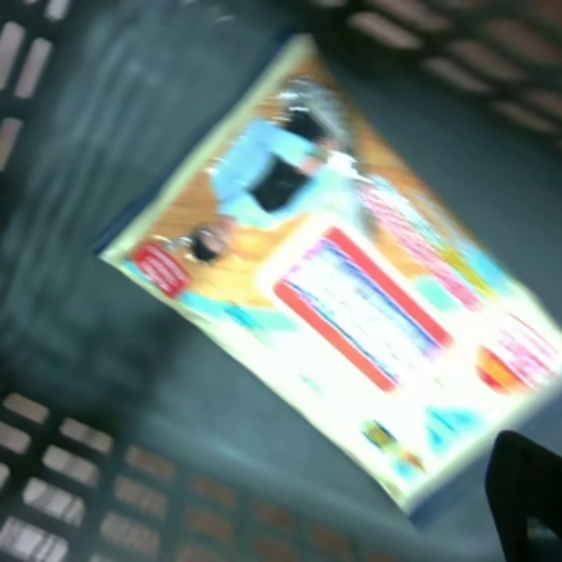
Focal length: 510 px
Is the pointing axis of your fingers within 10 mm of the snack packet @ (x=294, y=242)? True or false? False.
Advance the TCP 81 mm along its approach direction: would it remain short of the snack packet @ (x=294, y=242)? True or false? True.
